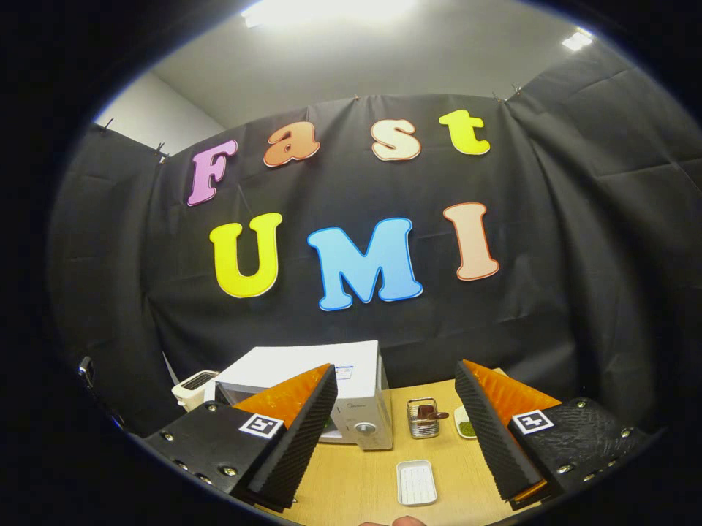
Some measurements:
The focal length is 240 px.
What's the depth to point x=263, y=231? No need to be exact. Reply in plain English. Its depth is about 769 mm.
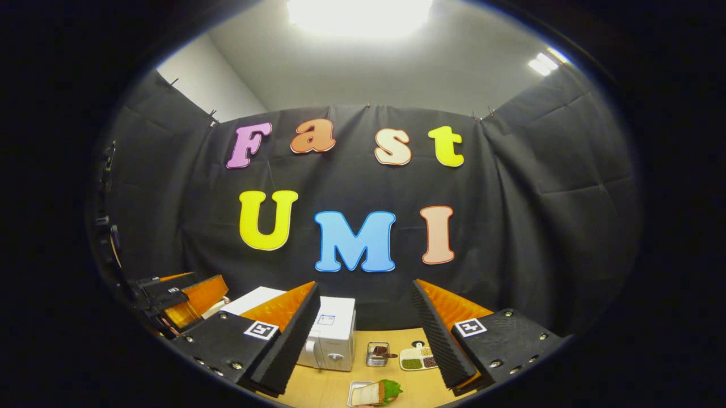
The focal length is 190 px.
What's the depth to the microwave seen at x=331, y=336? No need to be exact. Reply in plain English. Its depth is about 345 mm.
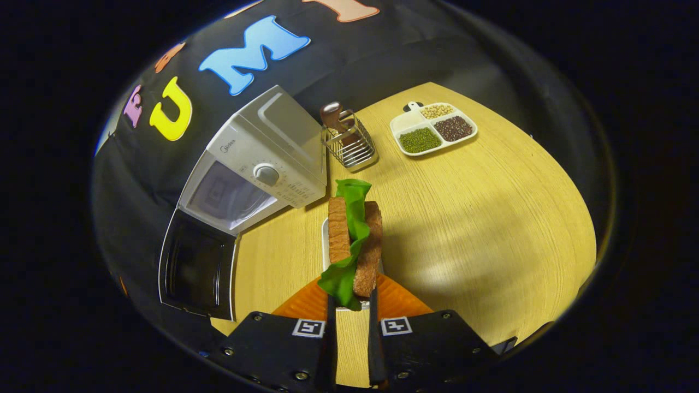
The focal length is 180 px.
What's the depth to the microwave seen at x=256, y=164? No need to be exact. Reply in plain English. Its depth is about 250 mm.
